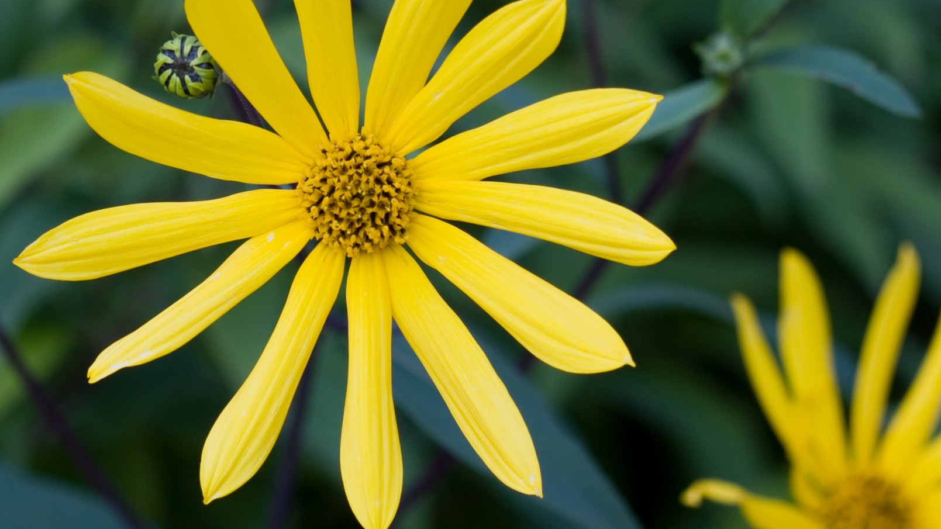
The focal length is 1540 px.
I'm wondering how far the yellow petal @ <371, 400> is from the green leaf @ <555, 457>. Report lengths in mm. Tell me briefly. Around 29 mm.
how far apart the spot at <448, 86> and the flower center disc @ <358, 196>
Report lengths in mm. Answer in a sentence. It's about 17 mm.
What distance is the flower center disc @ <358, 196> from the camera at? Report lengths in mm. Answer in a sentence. The camera is 181 mm from the flower center disc @ <358, 196>.
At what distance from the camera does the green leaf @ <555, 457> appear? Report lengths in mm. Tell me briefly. Estimated at 188 mm.
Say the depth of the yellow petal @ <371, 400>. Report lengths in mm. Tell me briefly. Roughly 170 mm.
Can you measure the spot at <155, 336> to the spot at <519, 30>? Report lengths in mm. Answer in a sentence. That's roughly 51 mm.
